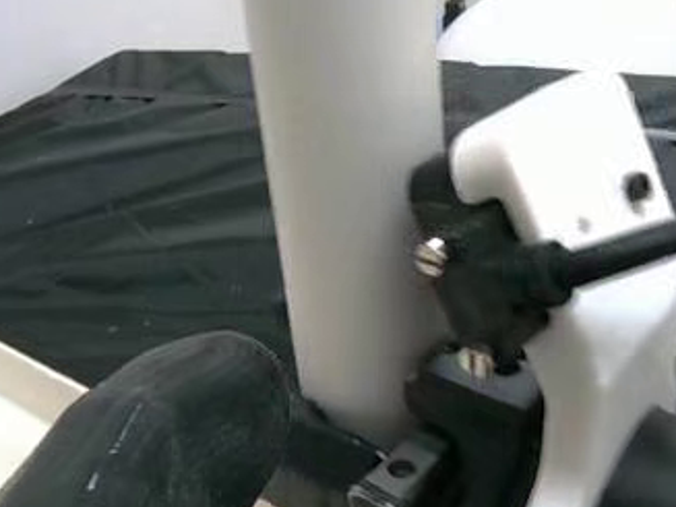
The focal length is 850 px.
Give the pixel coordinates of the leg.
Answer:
(346, 96)

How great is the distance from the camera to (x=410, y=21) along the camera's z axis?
0.497 ft

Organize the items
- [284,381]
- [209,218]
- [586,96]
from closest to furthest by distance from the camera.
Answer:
[284,381]
[586,96]
[209,218]

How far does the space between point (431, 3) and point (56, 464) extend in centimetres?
11.2

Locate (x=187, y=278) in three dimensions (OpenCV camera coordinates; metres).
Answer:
(-0.082, 0.014, 0.475)

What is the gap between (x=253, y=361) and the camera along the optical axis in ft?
0.314

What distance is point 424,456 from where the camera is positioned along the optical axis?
16.3 cm

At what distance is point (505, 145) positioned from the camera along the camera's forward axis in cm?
13.8

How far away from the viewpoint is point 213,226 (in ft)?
1.686

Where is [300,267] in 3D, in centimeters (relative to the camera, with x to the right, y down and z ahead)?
(-0.7, 0.3, 17.4)

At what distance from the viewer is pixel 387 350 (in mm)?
174

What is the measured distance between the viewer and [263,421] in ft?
0.303

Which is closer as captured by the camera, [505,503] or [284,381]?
[284,381]

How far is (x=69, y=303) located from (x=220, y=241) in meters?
0.089

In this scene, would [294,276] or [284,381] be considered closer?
[284,381]

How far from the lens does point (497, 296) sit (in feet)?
0.459

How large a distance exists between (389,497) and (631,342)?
5.4 centimetres
